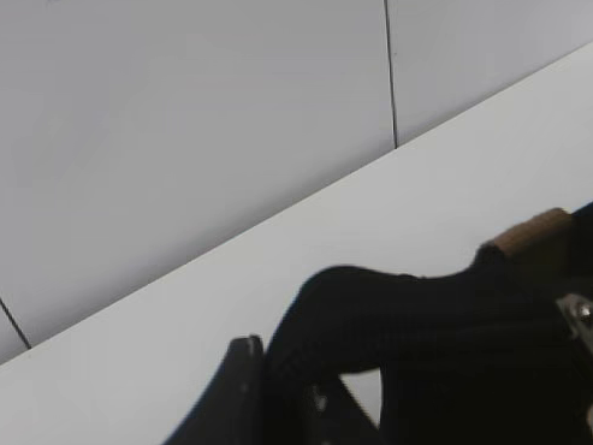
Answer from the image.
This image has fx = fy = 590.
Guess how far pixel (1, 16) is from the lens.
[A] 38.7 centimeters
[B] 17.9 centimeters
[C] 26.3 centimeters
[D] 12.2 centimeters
A

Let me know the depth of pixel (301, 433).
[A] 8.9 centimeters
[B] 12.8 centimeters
A

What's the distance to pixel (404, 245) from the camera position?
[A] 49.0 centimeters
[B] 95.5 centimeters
A

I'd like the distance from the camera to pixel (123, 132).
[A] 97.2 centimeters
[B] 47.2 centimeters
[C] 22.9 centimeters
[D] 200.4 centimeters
B

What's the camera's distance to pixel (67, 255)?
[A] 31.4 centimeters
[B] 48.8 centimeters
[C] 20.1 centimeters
B

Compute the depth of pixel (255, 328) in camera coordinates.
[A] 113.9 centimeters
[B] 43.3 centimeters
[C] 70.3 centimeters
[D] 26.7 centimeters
B

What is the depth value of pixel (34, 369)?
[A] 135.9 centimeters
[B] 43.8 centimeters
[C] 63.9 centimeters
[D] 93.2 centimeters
B

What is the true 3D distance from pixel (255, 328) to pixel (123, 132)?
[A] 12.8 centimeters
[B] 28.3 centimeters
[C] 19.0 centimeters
C

